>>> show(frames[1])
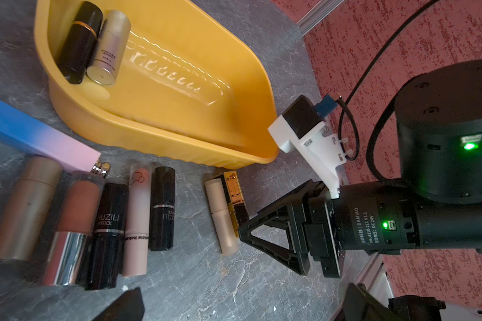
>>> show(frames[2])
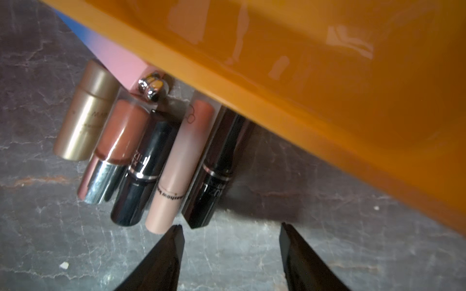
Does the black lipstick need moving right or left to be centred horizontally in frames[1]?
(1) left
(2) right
(2) right
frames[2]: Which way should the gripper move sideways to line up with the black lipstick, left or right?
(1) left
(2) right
(1) left
